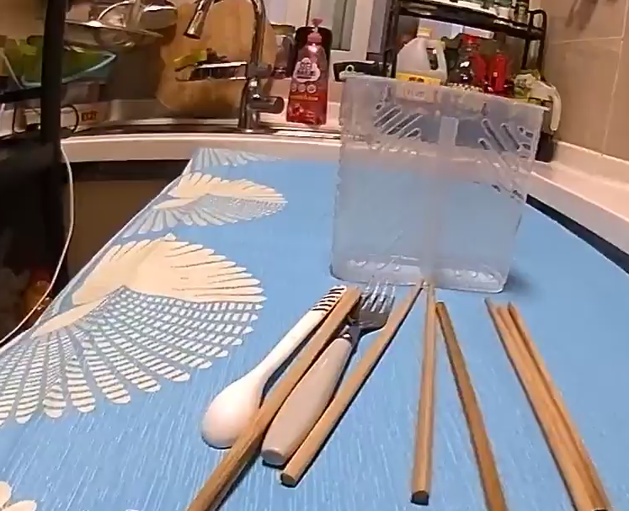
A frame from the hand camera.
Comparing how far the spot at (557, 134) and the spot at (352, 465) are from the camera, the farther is the spot at (557, 134).
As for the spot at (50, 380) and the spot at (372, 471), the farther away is the spot at (50, 380).
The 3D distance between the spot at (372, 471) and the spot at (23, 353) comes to twenty-one centimetres.
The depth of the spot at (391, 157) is thirty-seven centimetres.
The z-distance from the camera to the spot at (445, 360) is twenty-eight centimetres.
